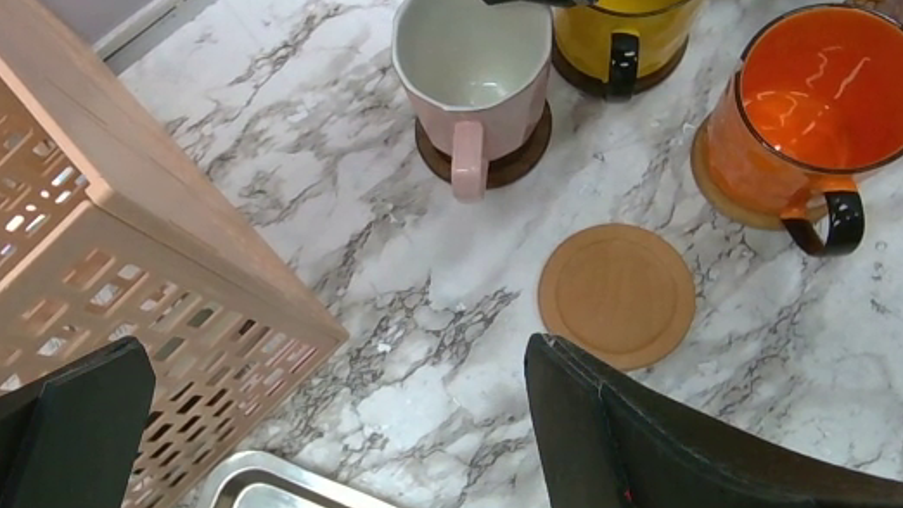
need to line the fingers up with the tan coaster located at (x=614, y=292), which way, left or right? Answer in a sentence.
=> To center on the tan coaster located at (x=614, y=292), the arm must translate right.
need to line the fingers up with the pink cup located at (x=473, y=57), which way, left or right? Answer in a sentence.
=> Aligning the TCP with the pink cup located at (x=473, y=57) requires a shift to the right.
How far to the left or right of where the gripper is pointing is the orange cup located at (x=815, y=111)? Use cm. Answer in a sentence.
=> Relative to the jaws, the side-to-side position of the orange cup located at (x=815, y=111) is 27.2 centimetres right.
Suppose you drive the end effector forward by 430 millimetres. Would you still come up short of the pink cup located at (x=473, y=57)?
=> no
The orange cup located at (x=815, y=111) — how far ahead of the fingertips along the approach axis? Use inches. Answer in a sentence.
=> The axial distance from the jaws to the orange cup located at (x=815, y=111) is 9.5 inches.
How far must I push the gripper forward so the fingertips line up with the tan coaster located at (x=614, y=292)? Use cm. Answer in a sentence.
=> Looking down the gripper's axis, the fingertips are behind the tan coaster located at (x=614, y=292) by 16.6 centimetres.
